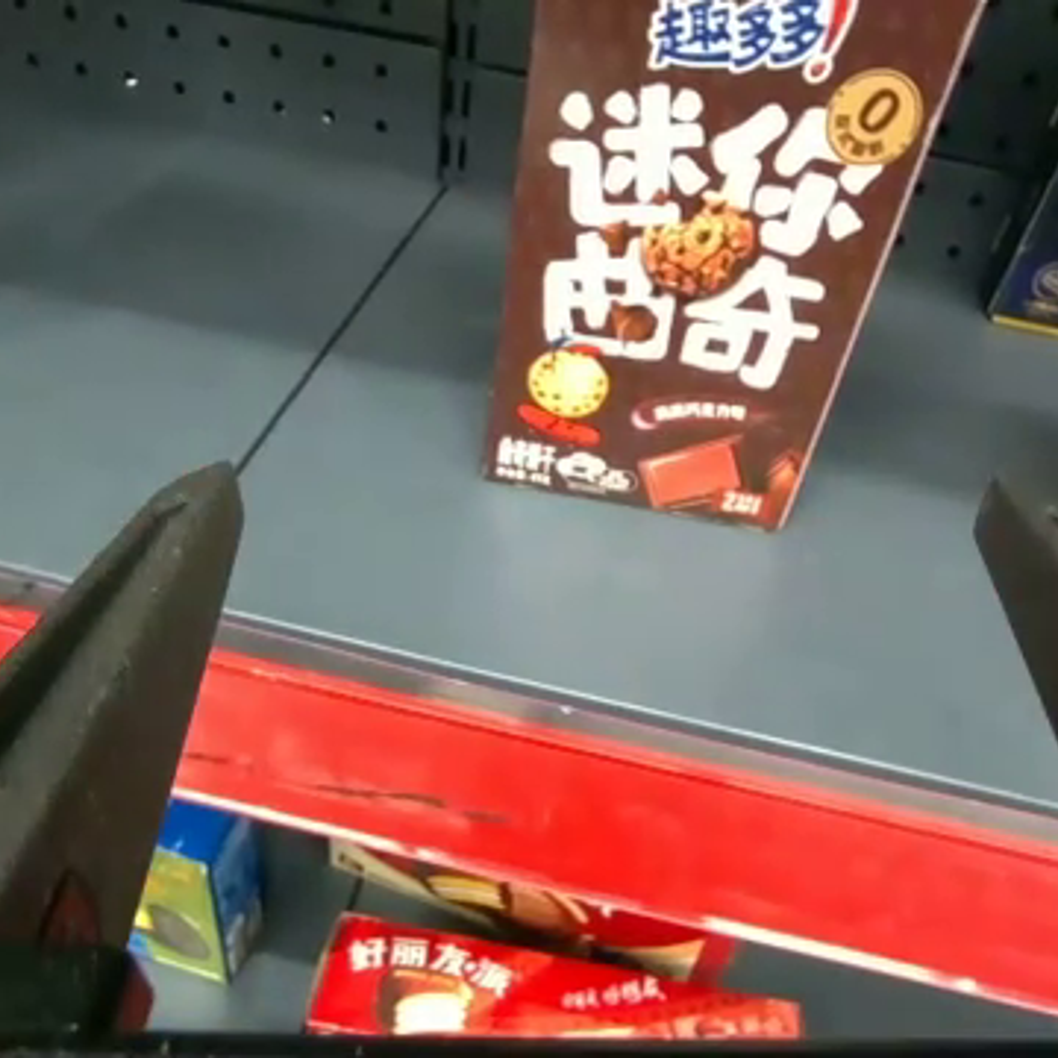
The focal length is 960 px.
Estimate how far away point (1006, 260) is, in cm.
40.3
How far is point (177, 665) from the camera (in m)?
0.102
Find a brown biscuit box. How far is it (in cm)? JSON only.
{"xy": [706, 251], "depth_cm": 23.1}
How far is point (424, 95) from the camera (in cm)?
42.4
